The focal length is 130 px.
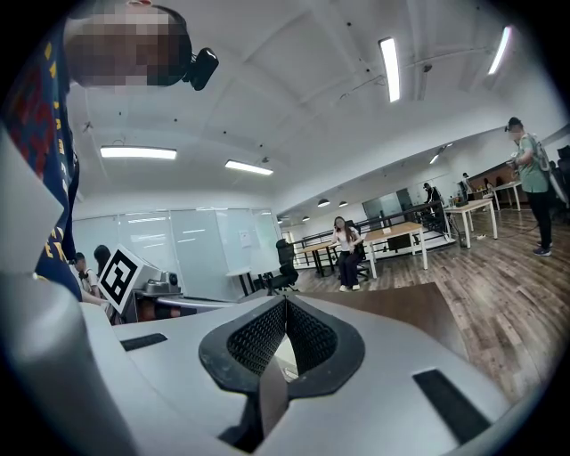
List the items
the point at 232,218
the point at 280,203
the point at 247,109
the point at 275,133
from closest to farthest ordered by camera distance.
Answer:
the point at 247,109 → the point at 275,133 → the point at 232,218 → the point at 280,203

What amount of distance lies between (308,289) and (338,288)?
635mm

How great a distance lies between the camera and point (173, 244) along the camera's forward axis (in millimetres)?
2328

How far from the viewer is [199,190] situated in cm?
300.4

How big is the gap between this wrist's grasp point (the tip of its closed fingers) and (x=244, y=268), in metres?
3.382

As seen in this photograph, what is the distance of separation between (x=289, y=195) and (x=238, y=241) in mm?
2231

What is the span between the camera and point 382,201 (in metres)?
6.996

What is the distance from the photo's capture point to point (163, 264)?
2.095m

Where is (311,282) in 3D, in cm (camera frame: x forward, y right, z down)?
(296.4, 58.0, 124.0)

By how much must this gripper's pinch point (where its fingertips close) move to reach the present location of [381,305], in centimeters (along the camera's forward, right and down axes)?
(33.8, 40.0, 26.0)

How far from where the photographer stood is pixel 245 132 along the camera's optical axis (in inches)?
101.28

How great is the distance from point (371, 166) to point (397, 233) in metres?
1.883

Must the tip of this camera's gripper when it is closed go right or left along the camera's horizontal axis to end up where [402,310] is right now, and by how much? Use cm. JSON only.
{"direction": "right", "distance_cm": 42.9}

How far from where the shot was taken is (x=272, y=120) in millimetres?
2490

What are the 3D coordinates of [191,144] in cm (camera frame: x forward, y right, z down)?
(225.2, -200.6, -180.1)

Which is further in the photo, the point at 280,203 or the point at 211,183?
the point at 280,203

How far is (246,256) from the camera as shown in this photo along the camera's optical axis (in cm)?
356.6

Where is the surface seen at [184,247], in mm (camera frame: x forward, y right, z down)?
(2494, -2179, 389)

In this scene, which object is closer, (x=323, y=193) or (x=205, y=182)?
(x=205, y=182)

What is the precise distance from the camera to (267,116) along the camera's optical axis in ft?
7.705

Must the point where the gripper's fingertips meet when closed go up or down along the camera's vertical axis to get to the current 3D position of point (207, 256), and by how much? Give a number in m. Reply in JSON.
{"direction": "down", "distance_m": 0.566}

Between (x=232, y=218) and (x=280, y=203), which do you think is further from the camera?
(x=280, y=203)

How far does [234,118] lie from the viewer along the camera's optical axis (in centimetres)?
216.3

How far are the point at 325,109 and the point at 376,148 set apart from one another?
1.513m

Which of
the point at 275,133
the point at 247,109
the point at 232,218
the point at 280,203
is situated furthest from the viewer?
the point at 280,203

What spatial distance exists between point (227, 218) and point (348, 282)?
3.168 meters

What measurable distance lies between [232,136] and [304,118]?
5.532ft
